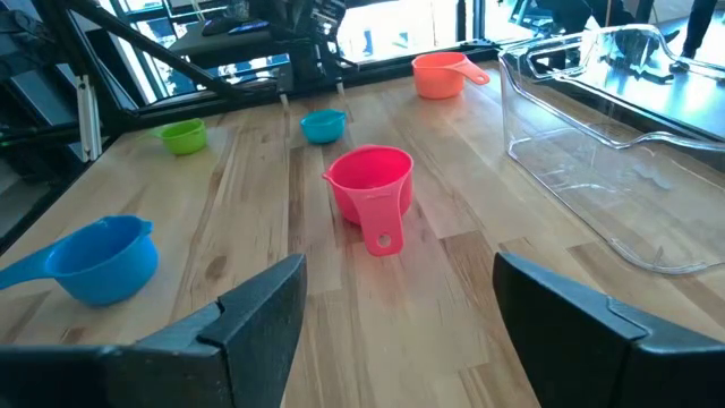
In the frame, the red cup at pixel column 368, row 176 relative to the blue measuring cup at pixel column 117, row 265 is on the right.
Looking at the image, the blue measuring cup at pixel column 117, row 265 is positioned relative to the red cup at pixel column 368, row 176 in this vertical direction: down.
